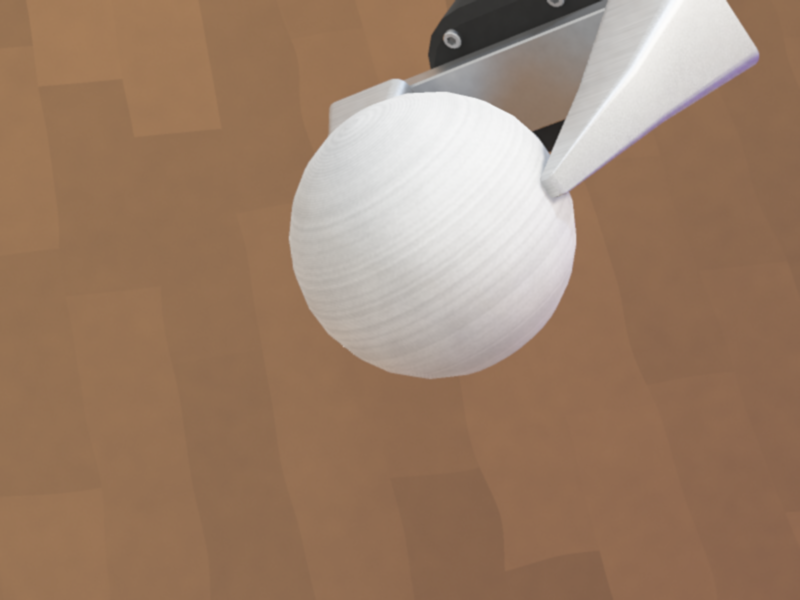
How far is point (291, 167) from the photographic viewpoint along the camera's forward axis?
1.796 m

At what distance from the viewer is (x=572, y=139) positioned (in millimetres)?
599

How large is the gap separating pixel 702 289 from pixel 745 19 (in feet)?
0.876

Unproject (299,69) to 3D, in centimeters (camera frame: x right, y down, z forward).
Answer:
(-7.1, -16.2, 185.8)

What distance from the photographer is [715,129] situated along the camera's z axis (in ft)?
6.036

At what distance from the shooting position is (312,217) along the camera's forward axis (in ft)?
1.960

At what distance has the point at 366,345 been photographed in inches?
23.68

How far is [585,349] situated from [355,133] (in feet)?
3.651

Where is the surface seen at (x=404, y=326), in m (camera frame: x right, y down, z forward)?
(0.001, 0.006, 0.591)

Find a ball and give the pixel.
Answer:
[431, 235]

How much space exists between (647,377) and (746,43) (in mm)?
1076

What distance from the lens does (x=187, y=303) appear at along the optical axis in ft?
5.615

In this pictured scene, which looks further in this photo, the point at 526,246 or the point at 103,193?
the point at 103,193

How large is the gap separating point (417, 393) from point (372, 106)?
1.067 m

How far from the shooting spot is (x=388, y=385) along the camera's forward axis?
5.495 feet

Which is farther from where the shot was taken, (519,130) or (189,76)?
(189,76)

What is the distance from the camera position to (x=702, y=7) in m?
0.615
